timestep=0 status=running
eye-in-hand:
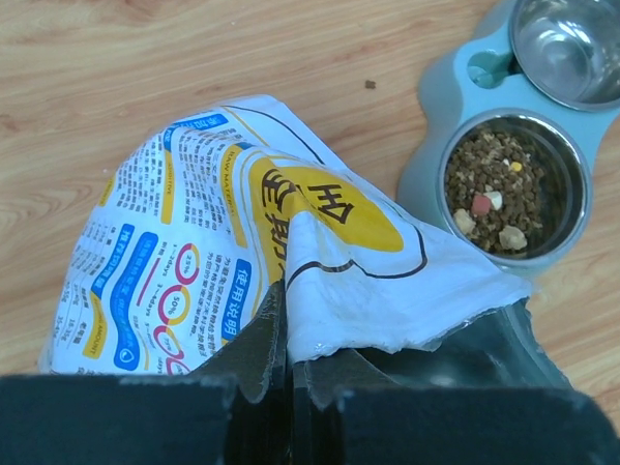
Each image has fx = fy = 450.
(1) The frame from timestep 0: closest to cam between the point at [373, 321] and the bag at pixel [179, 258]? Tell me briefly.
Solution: Looks like the point at [373, 321].
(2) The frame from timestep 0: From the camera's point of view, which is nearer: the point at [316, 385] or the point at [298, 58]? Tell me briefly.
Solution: Going with the point at [316, 385].
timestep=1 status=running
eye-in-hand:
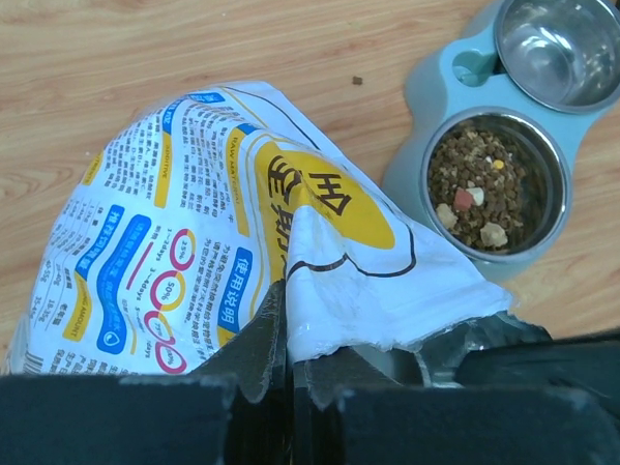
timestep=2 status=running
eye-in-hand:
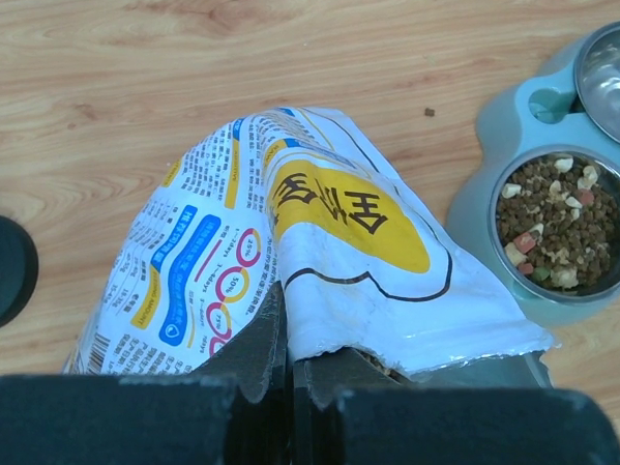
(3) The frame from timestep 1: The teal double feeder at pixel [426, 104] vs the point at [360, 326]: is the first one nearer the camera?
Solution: no
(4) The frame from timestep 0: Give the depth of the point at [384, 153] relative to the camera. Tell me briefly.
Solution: Roughly 41.9 cm.
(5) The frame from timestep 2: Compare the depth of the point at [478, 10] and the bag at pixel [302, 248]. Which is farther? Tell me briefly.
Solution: the point at [478, 10]
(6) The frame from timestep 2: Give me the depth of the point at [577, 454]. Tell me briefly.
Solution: Looks like 3.2 cm.
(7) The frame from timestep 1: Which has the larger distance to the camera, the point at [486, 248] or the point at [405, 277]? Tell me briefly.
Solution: Farther: the point at [486, 248]
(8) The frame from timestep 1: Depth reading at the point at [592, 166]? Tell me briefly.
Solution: Close to 45.1 cm.
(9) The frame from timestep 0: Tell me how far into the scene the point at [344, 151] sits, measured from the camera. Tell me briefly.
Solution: 41.5 cm or so.
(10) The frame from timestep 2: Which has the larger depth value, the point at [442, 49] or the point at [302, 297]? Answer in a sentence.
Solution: The point at [442, 49] is deeper.
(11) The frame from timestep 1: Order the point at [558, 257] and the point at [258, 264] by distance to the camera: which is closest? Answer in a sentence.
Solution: The point at [258, 264] is nearer the lens.
